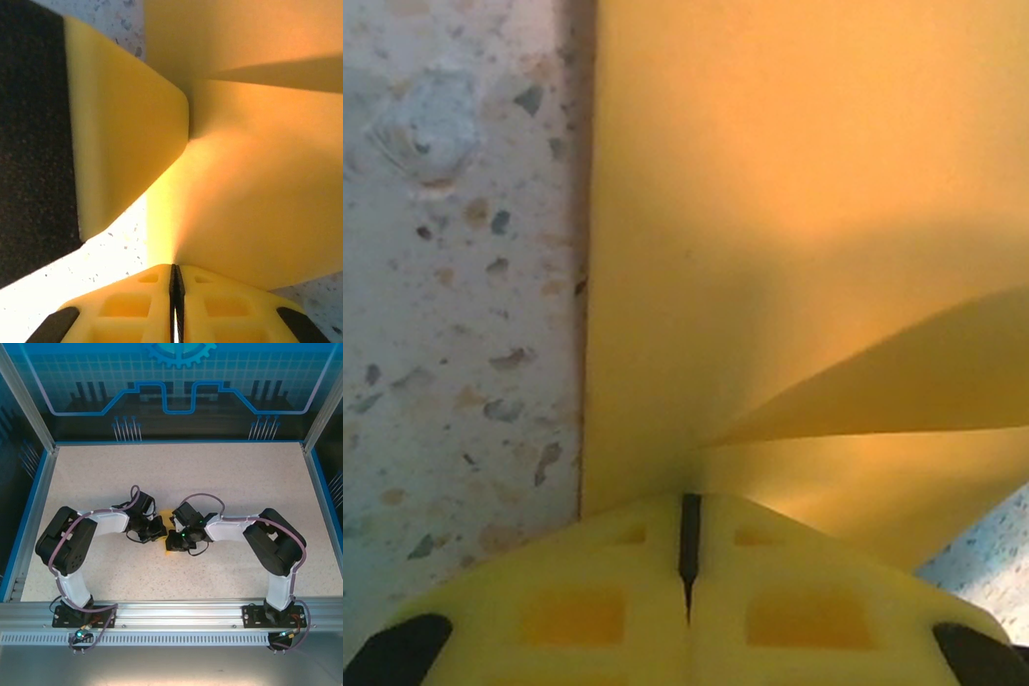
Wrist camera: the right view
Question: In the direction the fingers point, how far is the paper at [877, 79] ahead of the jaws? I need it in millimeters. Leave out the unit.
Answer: 16

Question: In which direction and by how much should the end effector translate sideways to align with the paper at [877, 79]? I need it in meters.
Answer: right by 0.020

